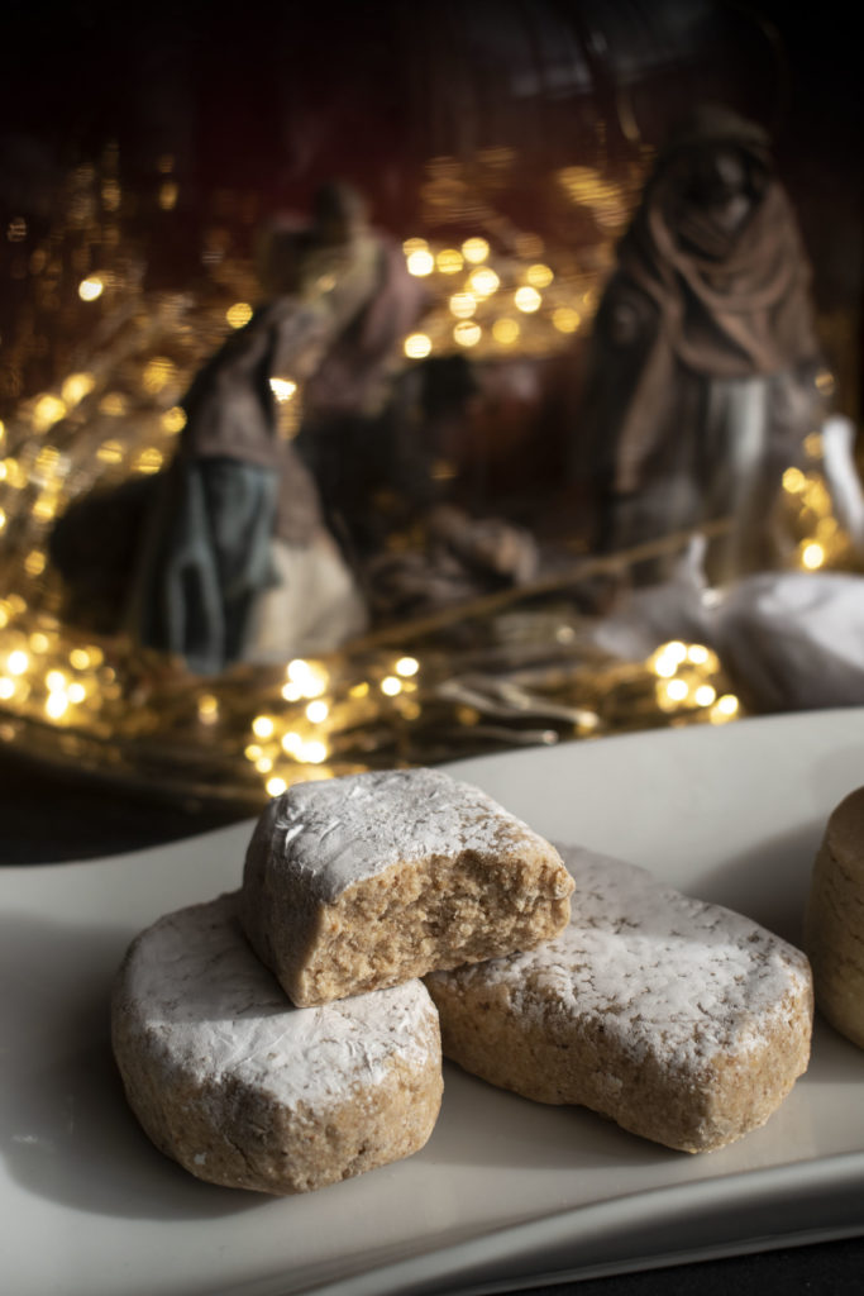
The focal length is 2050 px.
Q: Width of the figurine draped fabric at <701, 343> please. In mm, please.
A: The figurine draped fabric at <701, 343>: about 76 mm.
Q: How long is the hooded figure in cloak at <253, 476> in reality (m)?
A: 0.165 m, roughly.
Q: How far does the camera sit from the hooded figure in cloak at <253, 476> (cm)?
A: Close to 67.3 cm.
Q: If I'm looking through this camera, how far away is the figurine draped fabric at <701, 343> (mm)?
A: Depth: 697 mm.
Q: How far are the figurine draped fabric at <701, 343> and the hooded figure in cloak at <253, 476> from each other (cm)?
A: About 15.9 cm apart.
